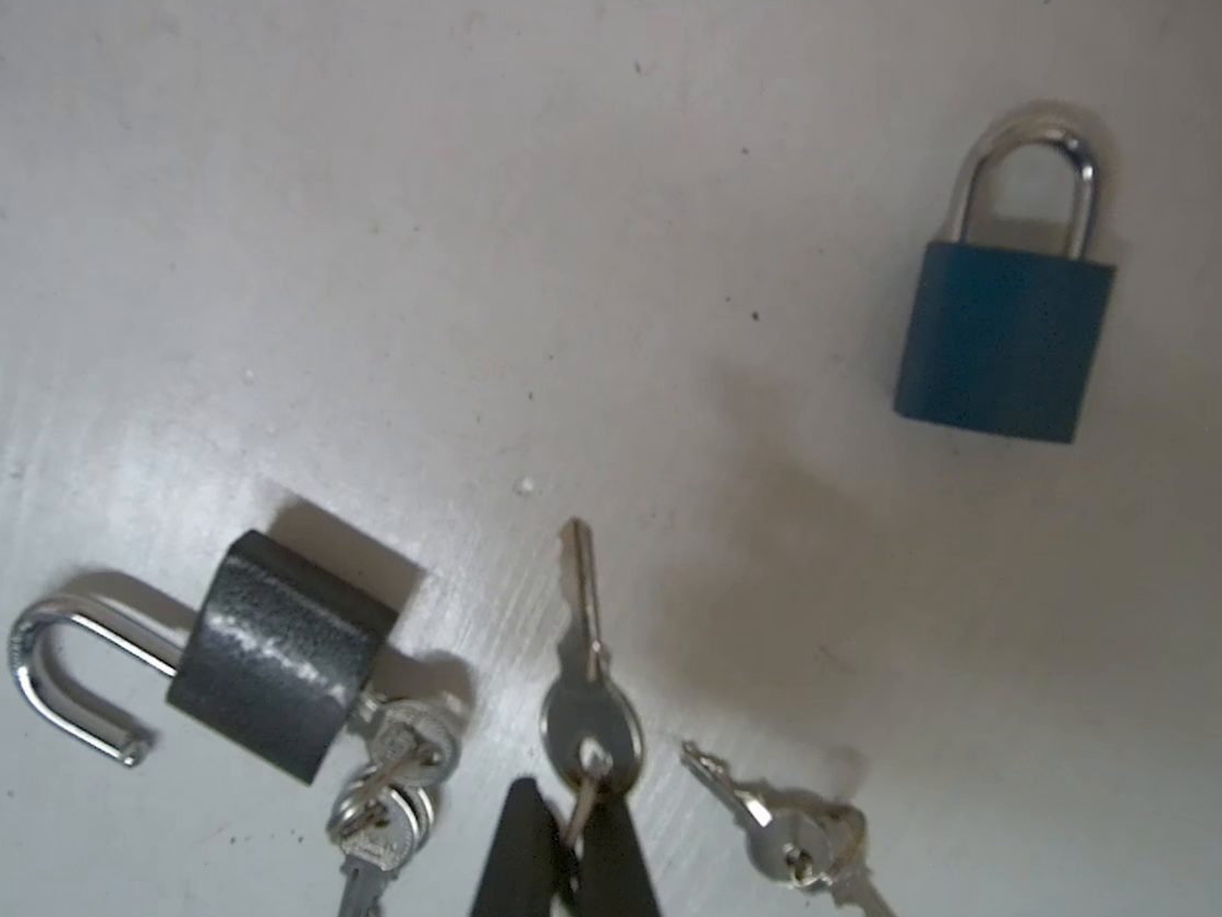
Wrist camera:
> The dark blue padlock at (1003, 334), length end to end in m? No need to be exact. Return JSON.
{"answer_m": 0.05}
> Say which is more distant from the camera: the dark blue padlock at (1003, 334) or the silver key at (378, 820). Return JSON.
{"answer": "silver key"}
